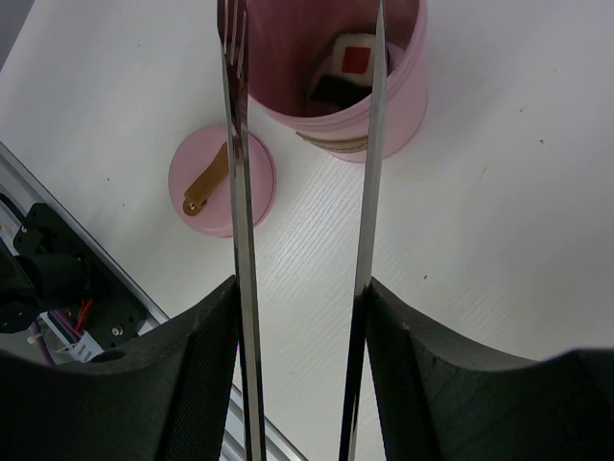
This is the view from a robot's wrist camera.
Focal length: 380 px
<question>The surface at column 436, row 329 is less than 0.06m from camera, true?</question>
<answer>no</answer>
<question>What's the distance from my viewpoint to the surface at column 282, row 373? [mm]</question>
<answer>360mm</answer>
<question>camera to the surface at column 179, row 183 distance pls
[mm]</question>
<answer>360mm</answer>
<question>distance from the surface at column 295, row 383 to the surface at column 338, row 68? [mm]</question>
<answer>282mm</answer>
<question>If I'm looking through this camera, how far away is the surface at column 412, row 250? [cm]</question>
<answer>31.8cm</answer>
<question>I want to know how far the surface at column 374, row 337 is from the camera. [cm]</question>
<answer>12.0cm</answer>
